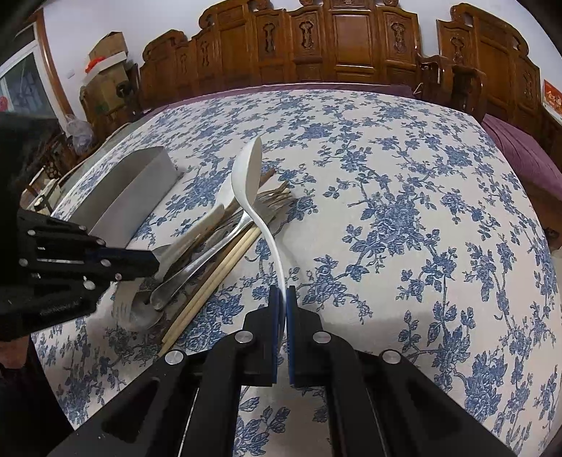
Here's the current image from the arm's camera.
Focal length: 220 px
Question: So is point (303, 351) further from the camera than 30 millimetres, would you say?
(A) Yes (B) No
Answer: A

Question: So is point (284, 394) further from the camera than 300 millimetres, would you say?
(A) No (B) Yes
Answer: A

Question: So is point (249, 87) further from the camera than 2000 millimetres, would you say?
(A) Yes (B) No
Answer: B

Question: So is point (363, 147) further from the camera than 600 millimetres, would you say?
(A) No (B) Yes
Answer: A

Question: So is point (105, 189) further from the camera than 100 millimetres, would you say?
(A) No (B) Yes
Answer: B

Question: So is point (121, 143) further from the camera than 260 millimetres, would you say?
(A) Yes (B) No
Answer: A

